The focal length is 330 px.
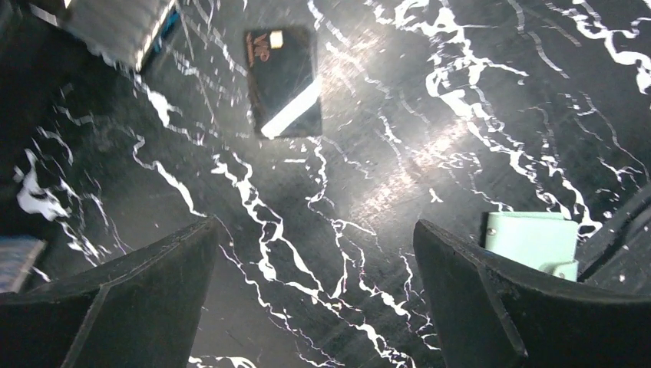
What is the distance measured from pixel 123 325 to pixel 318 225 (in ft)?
0.706

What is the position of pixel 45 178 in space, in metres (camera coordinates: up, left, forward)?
(0.007, 0.224, 0.268)

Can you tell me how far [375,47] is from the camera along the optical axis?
11.04 inches

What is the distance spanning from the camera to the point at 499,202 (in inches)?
11.81

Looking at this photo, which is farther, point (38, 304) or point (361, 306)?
point (361, 306)

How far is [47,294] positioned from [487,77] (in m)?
0.324

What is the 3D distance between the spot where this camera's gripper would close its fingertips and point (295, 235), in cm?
14.2

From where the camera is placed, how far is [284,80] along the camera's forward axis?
0.271 meters

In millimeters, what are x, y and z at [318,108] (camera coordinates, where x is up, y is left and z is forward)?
(66, 1, 278)

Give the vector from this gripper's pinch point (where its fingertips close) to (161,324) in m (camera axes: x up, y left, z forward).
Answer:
(-0.023, 0.044, -0.052)

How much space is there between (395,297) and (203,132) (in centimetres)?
22.1

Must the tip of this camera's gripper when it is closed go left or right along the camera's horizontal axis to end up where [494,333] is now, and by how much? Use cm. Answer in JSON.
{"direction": "right", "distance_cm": 4.6}

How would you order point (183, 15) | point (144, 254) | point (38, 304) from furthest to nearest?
1. point (183, 15)
2. point (144, 254)
3. point (38, 304)

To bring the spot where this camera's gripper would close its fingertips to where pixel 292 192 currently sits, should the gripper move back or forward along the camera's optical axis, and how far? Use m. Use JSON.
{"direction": "forward", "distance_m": 0.135}

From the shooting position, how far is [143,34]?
246 millimetres

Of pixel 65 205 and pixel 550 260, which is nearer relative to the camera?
pixel 65 205

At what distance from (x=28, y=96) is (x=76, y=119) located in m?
0.036

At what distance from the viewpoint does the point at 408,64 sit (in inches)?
11.16

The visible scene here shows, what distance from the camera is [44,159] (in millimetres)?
267

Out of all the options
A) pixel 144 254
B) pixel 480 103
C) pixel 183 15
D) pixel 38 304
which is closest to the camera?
pixel 38 304

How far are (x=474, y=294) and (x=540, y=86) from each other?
281 millimetres

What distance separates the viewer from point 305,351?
29.7cm

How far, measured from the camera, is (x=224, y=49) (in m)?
0.271

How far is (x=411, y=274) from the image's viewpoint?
29.9cm

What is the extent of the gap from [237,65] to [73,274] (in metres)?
0.223

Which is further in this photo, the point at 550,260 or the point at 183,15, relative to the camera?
the point at 550,260

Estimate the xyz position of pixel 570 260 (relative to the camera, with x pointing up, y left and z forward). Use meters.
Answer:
(-0.066, -0.225, 0.294)
